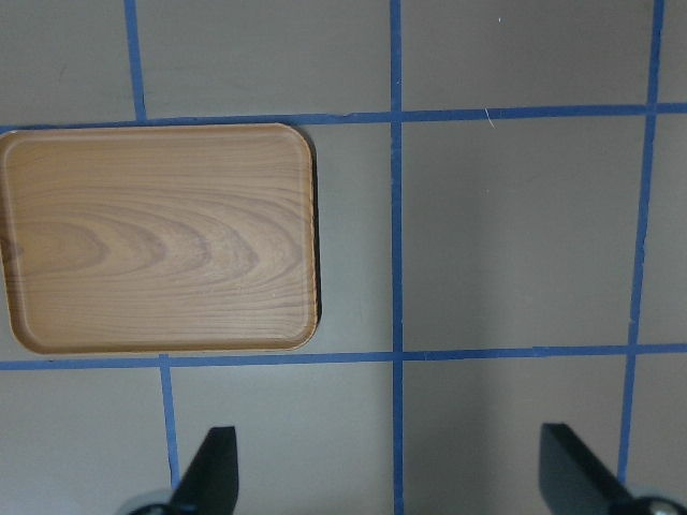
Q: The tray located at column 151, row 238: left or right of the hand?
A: left
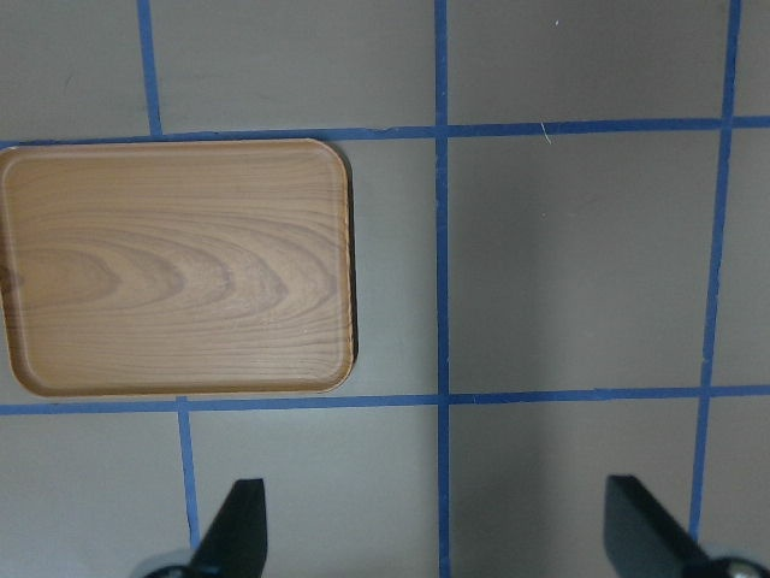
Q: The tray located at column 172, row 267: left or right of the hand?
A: left
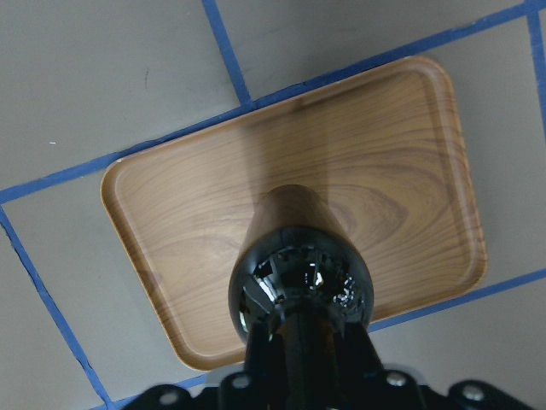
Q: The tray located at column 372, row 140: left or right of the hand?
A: right
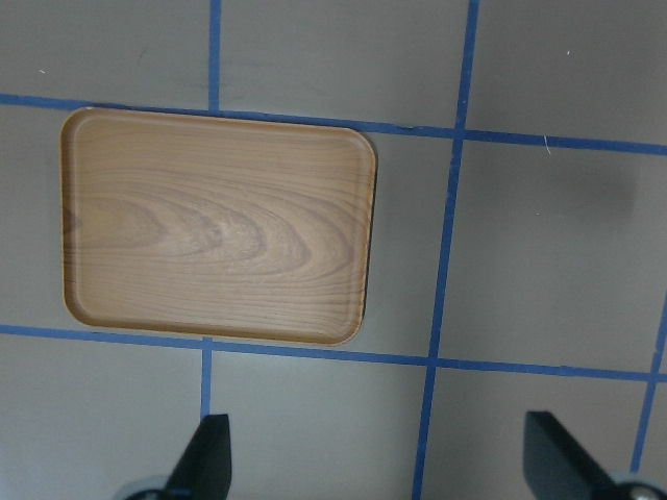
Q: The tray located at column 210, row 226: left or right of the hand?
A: left
